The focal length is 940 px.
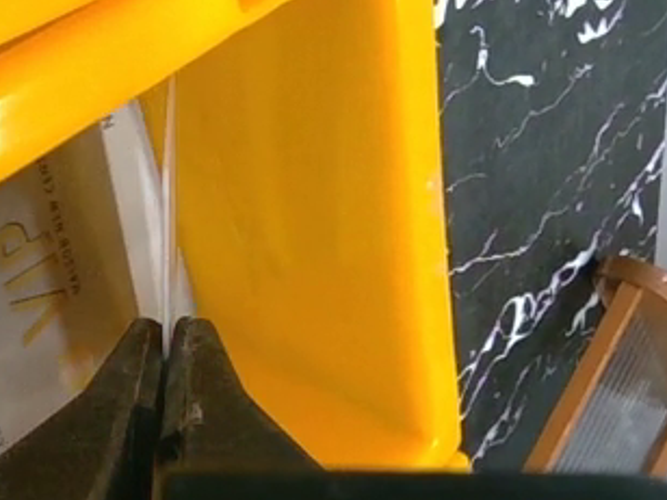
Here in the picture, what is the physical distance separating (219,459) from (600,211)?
36.6 cm

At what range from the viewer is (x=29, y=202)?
17.4 centimetres

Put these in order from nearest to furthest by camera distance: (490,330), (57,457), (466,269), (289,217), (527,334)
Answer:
(57,457)
(289,217)
(466,269)
(490,330)
(527,334)

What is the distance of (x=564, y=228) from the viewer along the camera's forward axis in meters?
0.403

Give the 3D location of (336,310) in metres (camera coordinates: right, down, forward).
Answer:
(0.000, 0.011, 0.177)

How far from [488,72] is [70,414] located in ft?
0.796

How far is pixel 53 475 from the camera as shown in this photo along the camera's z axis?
0.080 metres

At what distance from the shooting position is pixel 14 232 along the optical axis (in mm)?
174

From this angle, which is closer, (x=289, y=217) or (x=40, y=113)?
(x=40, y=113)

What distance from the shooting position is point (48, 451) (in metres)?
0.087

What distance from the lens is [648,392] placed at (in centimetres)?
50.7

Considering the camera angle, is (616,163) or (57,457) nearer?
(57,457)

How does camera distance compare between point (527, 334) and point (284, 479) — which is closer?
point (284, 479)

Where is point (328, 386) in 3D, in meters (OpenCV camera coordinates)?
(-0.002, 0.028, 0.195)

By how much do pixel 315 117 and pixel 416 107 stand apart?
1.7cm

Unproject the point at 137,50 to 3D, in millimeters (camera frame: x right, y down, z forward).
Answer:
(-21, -21, 96)

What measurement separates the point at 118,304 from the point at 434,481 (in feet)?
0.533

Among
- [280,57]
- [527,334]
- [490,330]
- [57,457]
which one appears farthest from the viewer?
[527,334]

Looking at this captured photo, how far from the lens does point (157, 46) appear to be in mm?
98

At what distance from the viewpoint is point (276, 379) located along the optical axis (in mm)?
203

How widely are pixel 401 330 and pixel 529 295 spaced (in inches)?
9.29

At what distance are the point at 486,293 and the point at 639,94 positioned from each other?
0.125 m

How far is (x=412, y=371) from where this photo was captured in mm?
174
